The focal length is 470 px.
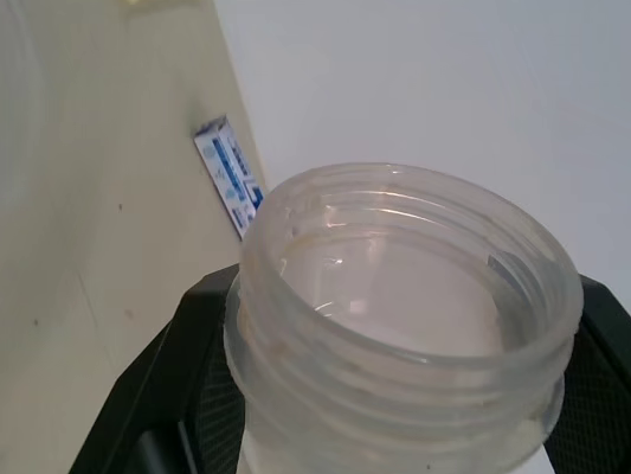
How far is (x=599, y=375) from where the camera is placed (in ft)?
0.216

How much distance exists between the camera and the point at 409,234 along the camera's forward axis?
8.7cm

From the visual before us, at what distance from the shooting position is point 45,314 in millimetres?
242

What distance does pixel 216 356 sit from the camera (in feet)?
0.220

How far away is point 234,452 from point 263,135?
63.0 centimetres

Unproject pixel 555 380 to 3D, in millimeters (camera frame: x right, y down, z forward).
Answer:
(37, 22, 72)

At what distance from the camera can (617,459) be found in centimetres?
6.2

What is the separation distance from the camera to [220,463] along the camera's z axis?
0.219ft

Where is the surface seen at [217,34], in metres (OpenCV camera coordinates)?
(-0.131, -0.271, 0.622)

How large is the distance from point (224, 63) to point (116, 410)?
2.056 feet

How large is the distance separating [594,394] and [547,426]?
0.010 meters

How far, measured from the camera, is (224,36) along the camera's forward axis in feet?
2.128

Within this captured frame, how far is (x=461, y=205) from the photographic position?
0.271 feet

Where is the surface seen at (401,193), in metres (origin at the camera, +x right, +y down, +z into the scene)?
(0.016, -0.008, 0.085)

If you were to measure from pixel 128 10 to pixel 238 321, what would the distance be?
1.364ft

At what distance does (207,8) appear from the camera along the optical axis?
605 mm
